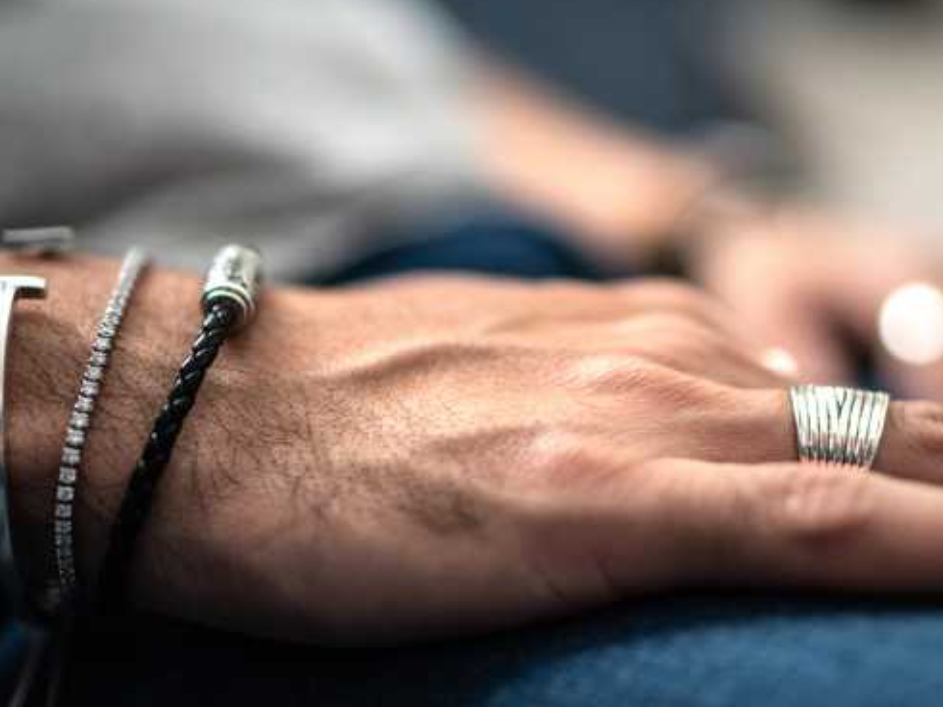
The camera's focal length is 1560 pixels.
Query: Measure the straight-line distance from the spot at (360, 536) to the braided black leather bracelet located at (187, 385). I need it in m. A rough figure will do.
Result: 0.04 m or so.
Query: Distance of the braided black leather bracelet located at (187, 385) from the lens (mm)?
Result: The depth is 249 mm.
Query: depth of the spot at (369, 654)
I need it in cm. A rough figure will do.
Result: I'd say 25 cm.
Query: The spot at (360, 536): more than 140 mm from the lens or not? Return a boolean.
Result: True
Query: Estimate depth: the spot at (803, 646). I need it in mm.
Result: Estimated at 232 mm.
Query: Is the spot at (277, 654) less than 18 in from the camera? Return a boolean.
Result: True
